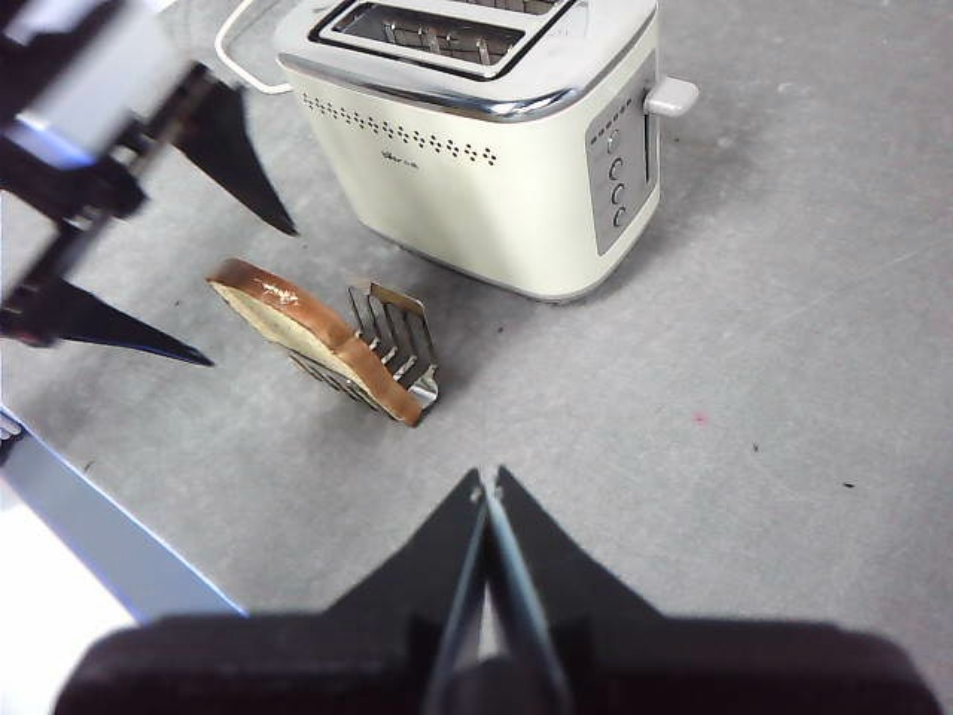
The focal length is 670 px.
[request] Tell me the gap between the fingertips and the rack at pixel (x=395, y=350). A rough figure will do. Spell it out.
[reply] Thirty-nine centimetres.
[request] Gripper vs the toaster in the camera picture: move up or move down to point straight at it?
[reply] Up.
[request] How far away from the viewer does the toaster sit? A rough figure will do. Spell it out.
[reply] Thirty-nine centimetres.
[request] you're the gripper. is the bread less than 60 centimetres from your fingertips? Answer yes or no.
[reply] Yes.
